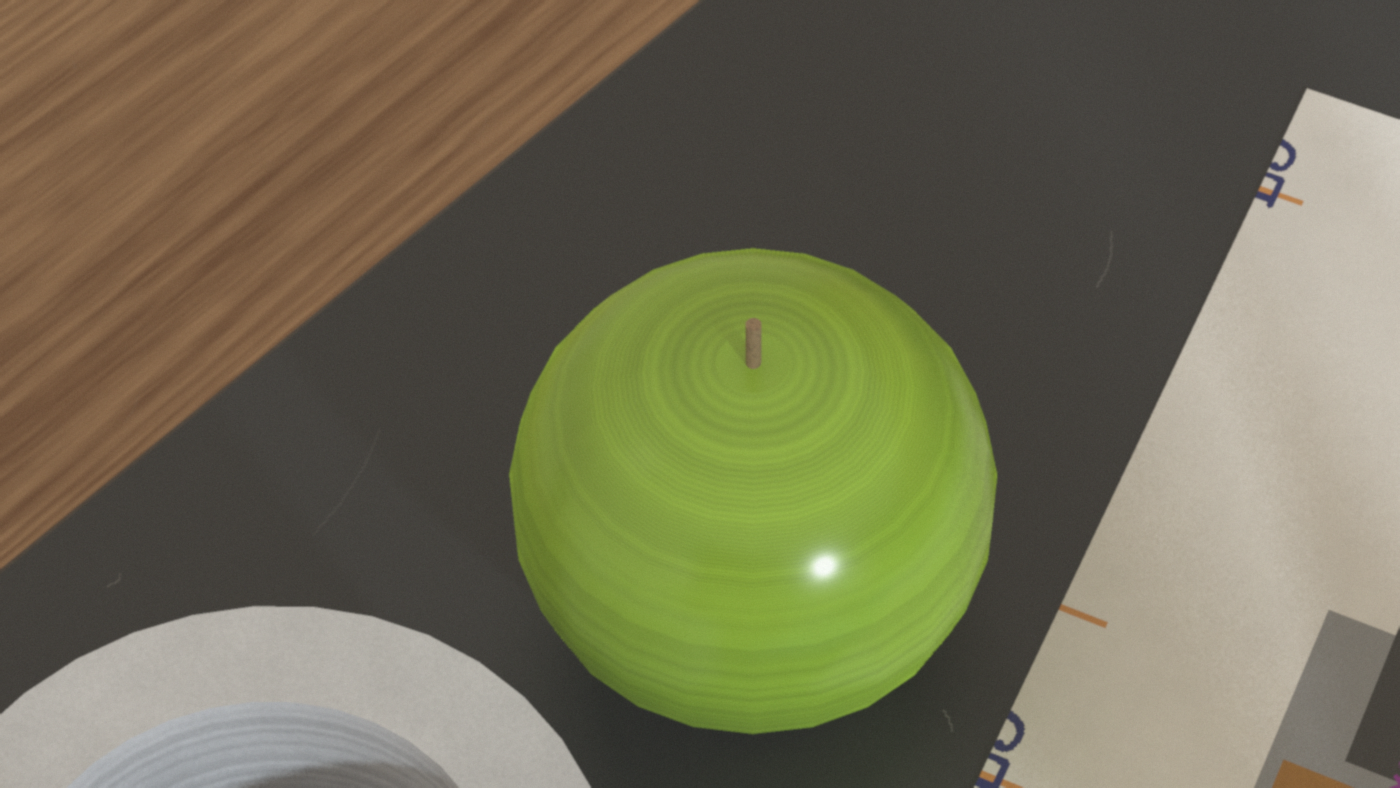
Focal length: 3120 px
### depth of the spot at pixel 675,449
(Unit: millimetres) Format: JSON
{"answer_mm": 484}

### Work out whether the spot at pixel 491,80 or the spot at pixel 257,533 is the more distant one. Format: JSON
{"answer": "spot at pixel 491,80"}

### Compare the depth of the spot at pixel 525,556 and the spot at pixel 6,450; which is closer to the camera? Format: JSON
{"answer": "spot at pixel 525,556"}

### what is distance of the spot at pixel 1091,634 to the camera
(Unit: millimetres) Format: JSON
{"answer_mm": 546}

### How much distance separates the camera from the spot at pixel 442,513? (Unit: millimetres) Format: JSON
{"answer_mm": 563}

